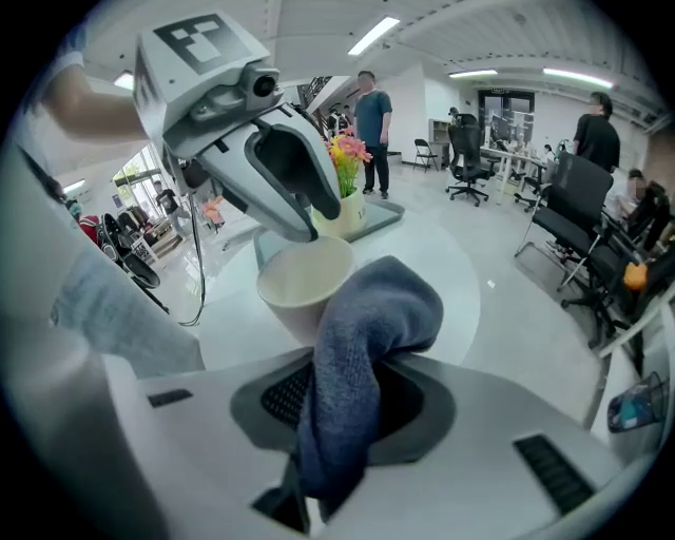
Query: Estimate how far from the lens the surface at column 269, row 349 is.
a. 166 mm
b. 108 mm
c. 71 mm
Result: a
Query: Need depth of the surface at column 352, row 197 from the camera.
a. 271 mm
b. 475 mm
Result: a
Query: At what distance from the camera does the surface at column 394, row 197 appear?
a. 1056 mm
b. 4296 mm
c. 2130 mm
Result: c
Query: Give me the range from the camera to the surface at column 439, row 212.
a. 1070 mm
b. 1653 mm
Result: b
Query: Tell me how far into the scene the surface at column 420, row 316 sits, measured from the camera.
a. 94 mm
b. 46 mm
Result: a
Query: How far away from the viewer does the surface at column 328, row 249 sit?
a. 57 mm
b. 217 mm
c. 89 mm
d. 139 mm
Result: d
